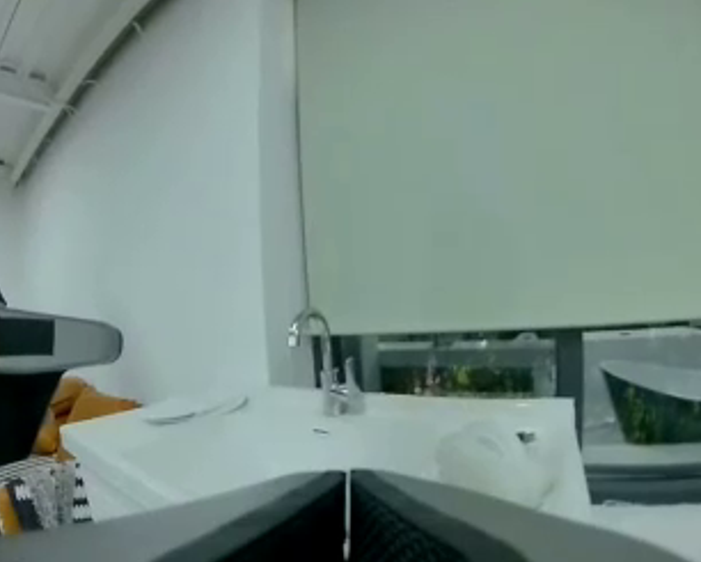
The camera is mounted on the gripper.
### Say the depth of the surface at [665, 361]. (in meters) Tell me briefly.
The depth of the surface at [665, 361] is 1.009 meters.

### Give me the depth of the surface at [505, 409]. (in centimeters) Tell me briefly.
Along the camera's viewing axis, the surface at [505, 409] is 63.3 centimeters out.

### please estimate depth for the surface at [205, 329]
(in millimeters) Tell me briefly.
The camera is separated from the surface at [205, 329] by 1071 millimeters.

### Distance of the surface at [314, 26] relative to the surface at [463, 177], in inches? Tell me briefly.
As the crow flies, the surface at [463, 177] to the surface at [314, 26] is 32.1 inches.

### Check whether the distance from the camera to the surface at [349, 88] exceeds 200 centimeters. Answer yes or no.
no

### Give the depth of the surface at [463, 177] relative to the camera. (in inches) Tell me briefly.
The surface at [463, 177] is at a depth of 34.2 inches.

